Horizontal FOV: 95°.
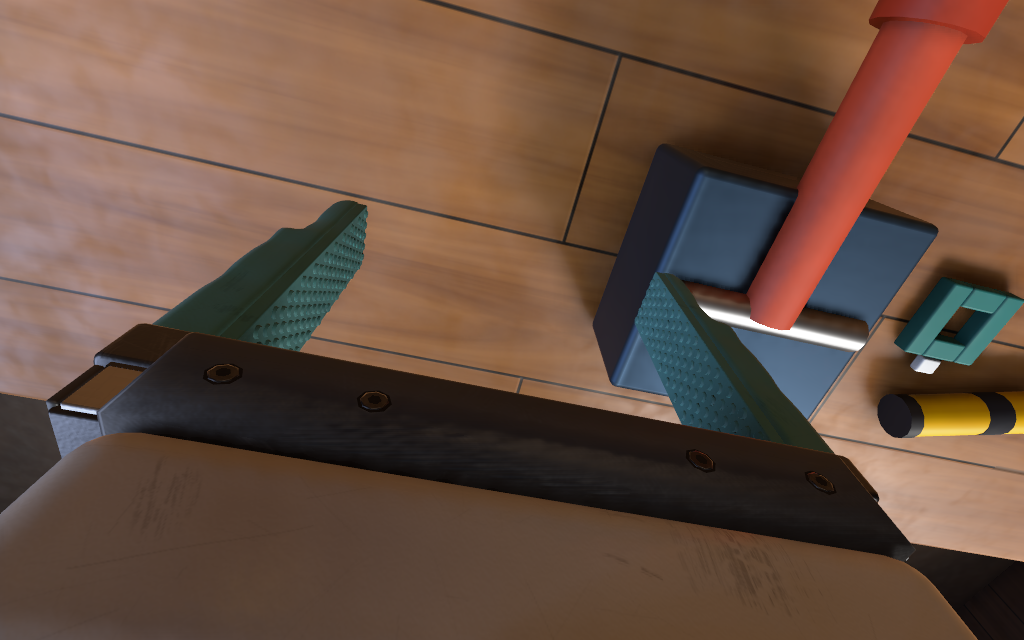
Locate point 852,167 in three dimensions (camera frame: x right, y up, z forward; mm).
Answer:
(158, 71, 221)

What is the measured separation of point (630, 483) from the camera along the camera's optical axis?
66mm

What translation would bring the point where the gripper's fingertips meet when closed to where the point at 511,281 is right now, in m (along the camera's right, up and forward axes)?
(0.001, 0.008, 0.166)

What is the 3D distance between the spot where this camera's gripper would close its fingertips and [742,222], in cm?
14.0

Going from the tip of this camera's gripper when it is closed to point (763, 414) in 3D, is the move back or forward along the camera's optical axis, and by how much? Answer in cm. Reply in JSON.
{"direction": "back", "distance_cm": 7.3}

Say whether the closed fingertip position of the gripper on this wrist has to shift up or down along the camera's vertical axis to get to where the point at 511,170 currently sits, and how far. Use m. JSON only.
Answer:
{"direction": "up", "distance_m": 0.078}

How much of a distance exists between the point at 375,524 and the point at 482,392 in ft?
0.10

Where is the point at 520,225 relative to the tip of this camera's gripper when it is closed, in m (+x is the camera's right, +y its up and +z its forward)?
(0.007, 0.045, 0.145)

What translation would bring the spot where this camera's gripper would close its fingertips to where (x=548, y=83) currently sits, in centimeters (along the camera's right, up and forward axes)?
(2.3, 12.3, 10.2)

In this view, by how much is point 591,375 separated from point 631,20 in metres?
0.25

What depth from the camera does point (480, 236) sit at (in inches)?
13.14

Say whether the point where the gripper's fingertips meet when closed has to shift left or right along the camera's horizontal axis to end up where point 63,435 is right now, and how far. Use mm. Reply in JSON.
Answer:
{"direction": "left", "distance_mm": 64}

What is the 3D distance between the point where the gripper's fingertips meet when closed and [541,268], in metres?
0.16

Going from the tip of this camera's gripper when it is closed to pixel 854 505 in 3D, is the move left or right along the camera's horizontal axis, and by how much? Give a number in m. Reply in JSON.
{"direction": "right", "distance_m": 0.054}

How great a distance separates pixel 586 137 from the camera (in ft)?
0.99

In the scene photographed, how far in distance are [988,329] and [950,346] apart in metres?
0.03

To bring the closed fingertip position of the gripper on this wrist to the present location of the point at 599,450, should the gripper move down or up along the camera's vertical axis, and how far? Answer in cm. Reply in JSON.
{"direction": "down", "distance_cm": 4.0}

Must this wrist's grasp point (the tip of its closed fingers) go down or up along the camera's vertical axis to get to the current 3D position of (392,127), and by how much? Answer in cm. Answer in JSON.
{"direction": "up", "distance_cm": 10.1}

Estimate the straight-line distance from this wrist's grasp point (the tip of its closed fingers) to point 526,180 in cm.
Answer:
14.9

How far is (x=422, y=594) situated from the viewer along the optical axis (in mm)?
45
